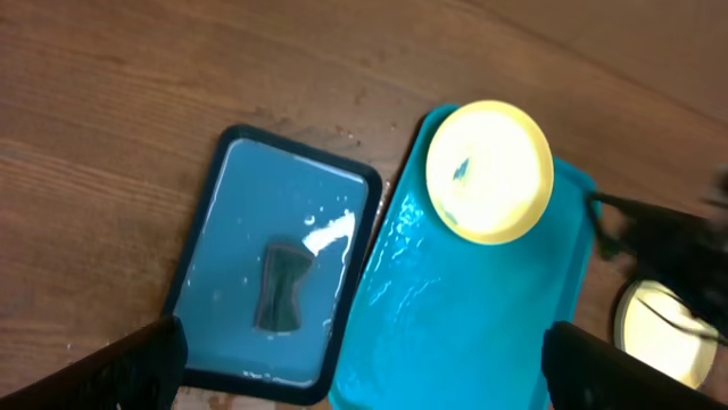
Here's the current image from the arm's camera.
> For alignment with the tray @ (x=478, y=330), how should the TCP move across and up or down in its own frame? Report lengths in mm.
Right: 149 mm, then down: 291 mm.
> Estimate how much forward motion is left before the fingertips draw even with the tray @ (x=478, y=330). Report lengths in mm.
296 mm.
